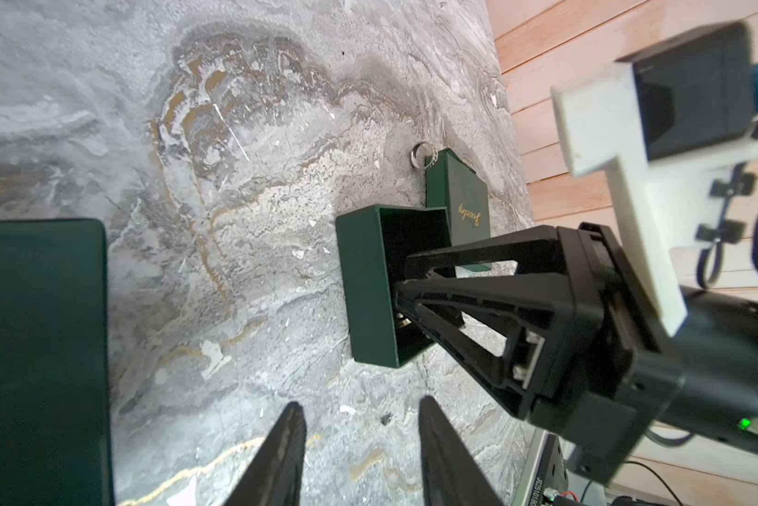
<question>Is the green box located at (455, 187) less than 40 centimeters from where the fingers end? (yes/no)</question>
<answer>Yes</answer>
